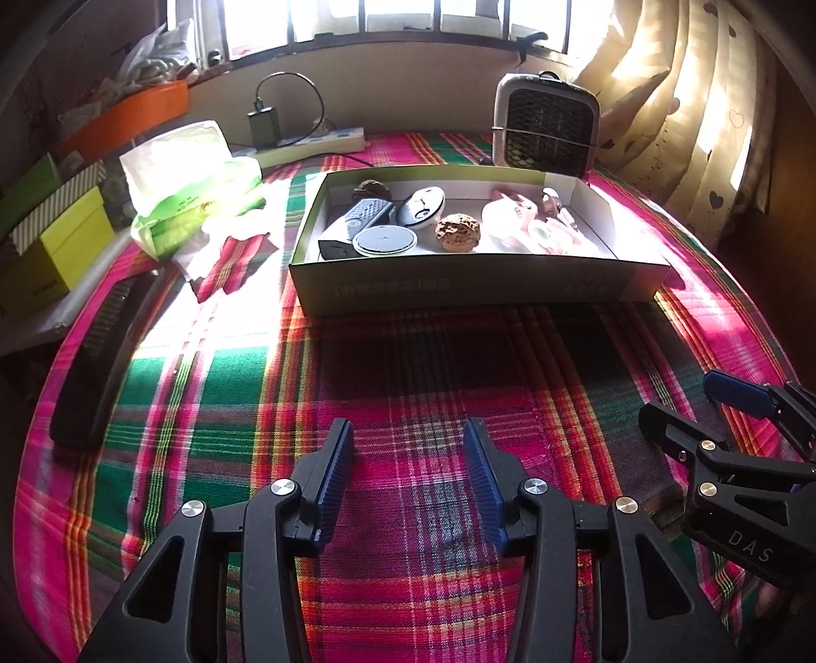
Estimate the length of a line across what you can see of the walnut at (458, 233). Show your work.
True size ≈ 2.9 cm
Opposite edges: (435, 233), (480, 233)
Size in the image = 480 - 435 = 45 px
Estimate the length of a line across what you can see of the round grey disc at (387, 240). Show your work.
True size ≈ 3.8 cm
Opposite edges: (352, 244), (417, 237)
Size in the image = √((417 - 352)² + (244 - 237)²) = 65 px
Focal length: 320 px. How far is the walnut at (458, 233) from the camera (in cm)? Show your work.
Distance from the camera = focal length · true size / size in the image = 320 · 2.9 / 45 = 20.6 cm
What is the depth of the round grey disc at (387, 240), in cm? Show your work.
Distance from the camera = focal length · true size / size in the image = 320 · 3.8 / 65 = 18.7 cm
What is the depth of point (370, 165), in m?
0.336
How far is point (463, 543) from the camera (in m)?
0.099
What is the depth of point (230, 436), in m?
0.125
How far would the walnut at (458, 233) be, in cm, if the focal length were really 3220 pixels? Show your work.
Distance from the camera = focal length · true size / size in the image = 3220 · 2.9 / 45 = 207.5 cm
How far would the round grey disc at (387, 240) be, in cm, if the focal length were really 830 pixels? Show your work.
Distance from the camera = focal length · true size / size in the image = 830 · 3.8 / 65 = 48.5 cm
